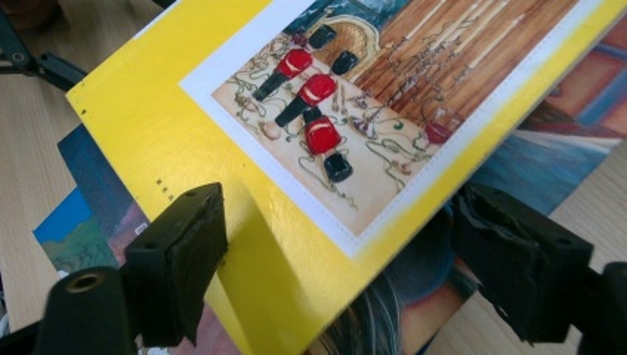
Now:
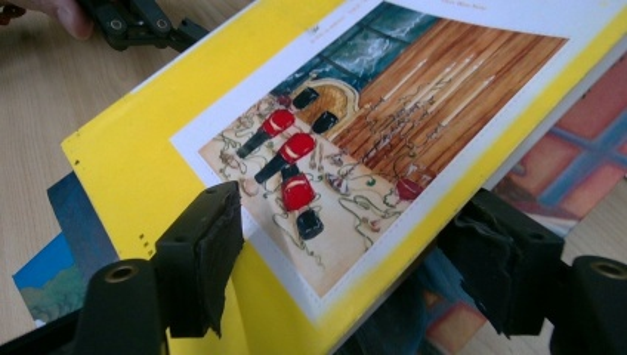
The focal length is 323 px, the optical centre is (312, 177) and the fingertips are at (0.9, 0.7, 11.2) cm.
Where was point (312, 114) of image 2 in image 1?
[330, 53]
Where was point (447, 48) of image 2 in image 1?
out of view
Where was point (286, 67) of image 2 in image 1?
[297, 4]
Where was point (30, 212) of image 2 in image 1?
[45, 175]
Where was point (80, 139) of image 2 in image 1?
[85, 89]
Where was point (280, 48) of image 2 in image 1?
out of view
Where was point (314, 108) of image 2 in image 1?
[332, 48]
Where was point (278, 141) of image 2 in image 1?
[297, 83]
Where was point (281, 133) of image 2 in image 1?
[299, 75]
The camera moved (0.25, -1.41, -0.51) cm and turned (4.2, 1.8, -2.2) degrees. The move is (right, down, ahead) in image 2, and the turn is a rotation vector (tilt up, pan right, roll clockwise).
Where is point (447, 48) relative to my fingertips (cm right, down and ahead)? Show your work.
In image 1: out of view, so can't triangulate
Depth ≈ 11.1 cm
Right of the camera = (x - centre x) * depth / focal length = (447 - 312) * 11.1 / 323 = 4.6 cm
Down from the camera = (y - centre y) * depth / focal length = (48 - 177) * 11.1 / 323 = -4.4 cm
Offset = (right, down, depth) - fingertips = (4.6, -4.4, 11.1) - (0.9, 0.7, 11.2) = (3.7, -5.1, -0.1) cm
Between the fingers? no
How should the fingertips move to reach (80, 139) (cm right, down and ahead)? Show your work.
In image 1: (85, 89)
Lens distortion: small
With the camera's turn undone = (85, 89) rotated by (-4.2, -1.8, 2.2) degrees = (77, 103)
Parallax in y = 103 - 139 = -36 px
Pixels from centre = 103 - 177 = -74 px
Depth = (focal length * move down - pixels from centre * move ahead) / parallax = (323 * (-1.41) - (-74) * (-0.51)) / (-36) = (-455.43 - 37.74) / (-36) = -493.17 / (-36) = 13.7 cm
Right of the camera ≈ -10.0 cm
Down from the camera ≈ -1.6 cm
Offset = (right, down, depth) - fingertips = (-10.0, -1.6, 13.7) - (0.9, 0.7, 11.2) = (-10.9, -2.3, 2.5) cm
Between the fingers? no
